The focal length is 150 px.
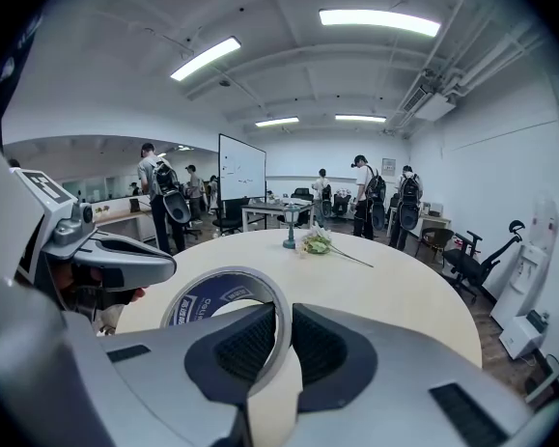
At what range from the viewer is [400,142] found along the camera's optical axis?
3744 mm

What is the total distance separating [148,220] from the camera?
8.331ft

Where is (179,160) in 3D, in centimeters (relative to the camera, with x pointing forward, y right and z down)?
(486.5, -390.1, -248.1)

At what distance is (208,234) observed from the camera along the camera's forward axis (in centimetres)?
317.1

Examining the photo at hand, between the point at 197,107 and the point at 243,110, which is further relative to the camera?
the point at 243,110

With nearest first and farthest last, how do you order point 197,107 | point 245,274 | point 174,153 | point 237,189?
1. point 245,274
2. point 237,189
3. point 197,107
4. point 174,153

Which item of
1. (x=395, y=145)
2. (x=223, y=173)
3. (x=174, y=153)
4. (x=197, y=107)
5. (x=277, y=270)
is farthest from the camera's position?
(x=174, y=153)

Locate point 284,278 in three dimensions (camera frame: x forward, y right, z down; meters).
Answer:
(0.403, 0.014, 0.159)

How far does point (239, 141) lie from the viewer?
6.829 ft

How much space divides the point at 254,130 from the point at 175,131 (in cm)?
297.4

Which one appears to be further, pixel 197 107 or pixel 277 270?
pixel 197 107

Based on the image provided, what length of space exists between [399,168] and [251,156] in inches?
188.34

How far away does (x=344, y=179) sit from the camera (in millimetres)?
4579

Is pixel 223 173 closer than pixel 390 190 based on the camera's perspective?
Yes

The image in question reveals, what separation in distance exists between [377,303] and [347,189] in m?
4.523

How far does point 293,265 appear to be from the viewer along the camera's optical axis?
0.474 metres

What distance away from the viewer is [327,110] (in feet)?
11.942

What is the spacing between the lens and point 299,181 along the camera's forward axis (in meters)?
5.033

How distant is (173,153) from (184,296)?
22.919 feet

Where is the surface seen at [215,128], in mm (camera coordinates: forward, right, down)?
(3933, -1971, -2948)

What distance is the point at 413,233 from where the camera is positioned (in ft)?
10.732

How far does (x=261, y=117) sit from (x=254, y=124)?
485mm

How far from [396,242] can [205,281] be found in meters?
3.299
